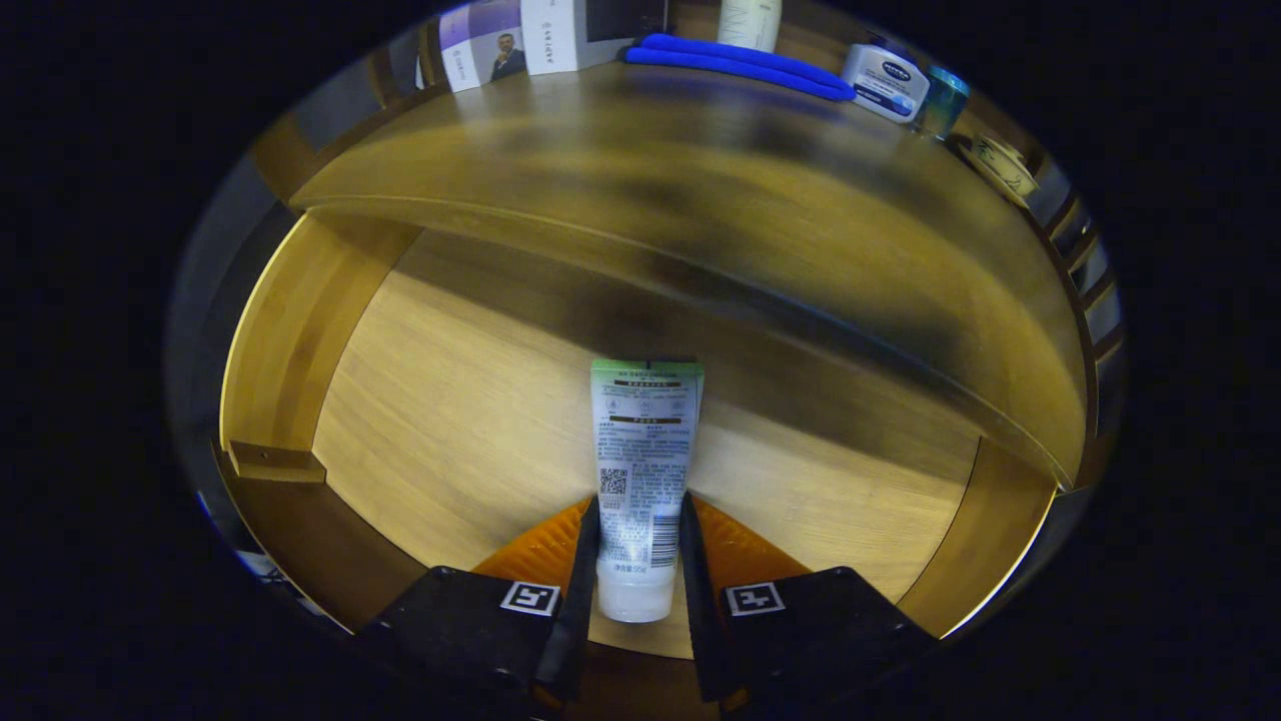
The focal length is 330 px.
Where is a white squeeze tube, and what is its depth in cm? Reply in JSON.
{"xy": [641, 471], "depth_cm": 12.3}
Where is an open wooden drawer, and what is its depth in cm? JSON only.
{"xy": [450, 401], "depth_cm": 16.8}
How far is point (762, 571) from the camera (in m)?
0.080
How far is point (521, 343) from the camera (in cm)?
17.6
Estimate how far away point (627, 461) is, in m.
0.122
